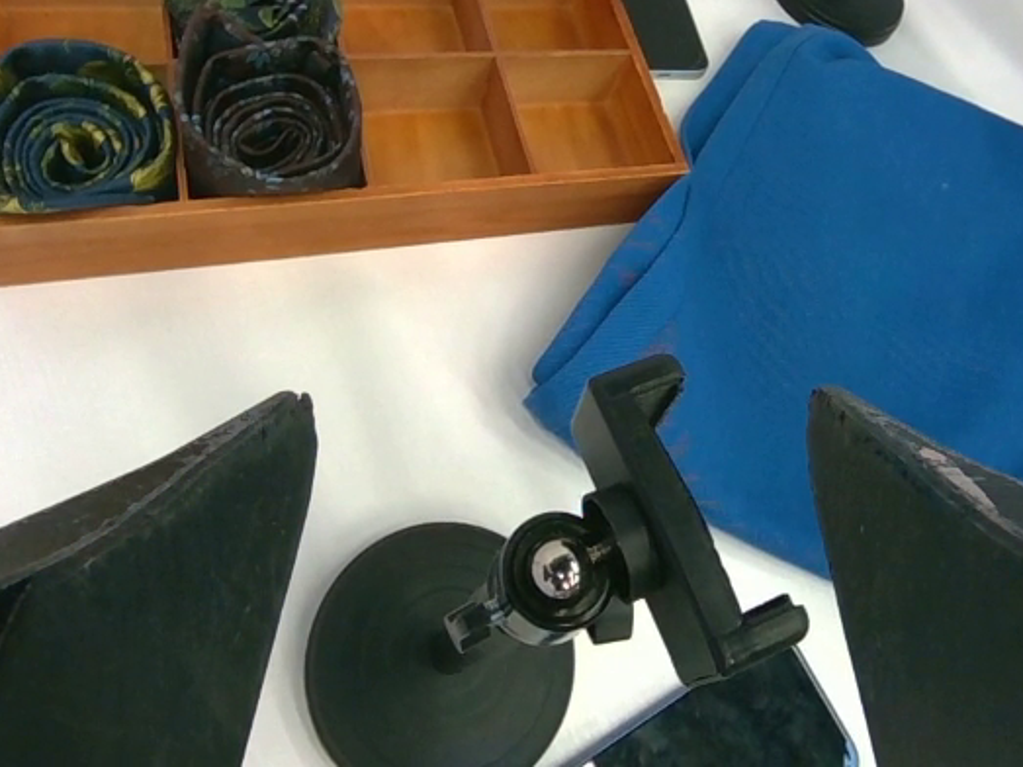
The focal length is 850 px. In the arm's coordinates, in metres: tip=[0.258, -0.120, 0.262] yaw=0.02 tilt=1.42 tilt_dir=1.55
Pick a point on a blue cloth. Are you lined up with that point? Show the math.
Blue cloth: pixel (863, 257)
Going straight down, the gripper lands at: (421, 632)
Error right in the picture ≈ 0.233 m
Error up in the picture ≈ 0.207 m
Picture right, in the arm's axes = (cos(yaw), sin(yaw)) = (cos(0.02), sin(0.02)) = (1.000, 0.020)
Picture up, in the arm's axes = (-sin(yaw), cos(yaw)) = (-0.020, 1.000)
Move = error right * picture right + error up * picture up = 0.233 * (1.000, 0.020) + 0.207 * (-0.020, 1.000) = (0.229, 0.212) m
Target = tip + move = (0.258, -0.120) + (0.229, 0.212) = (0.487, 0.092) m
Length of the move = sqrt(0.229^2 + 0.212^2) = 0.312 m
Lined up (within 0.02 m)? 0.312 >= 0.02, so no
